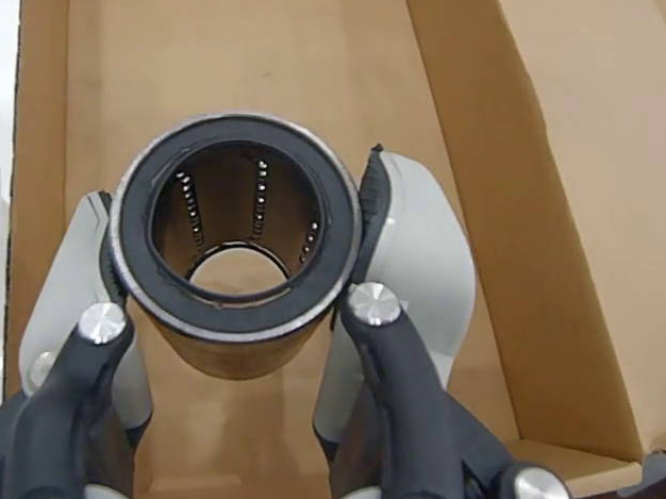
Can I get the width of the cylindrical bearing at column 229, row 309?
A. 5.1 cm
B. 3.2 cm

A.

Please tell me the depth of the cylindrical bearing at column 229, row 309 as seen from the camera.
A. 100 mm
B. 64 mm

A.

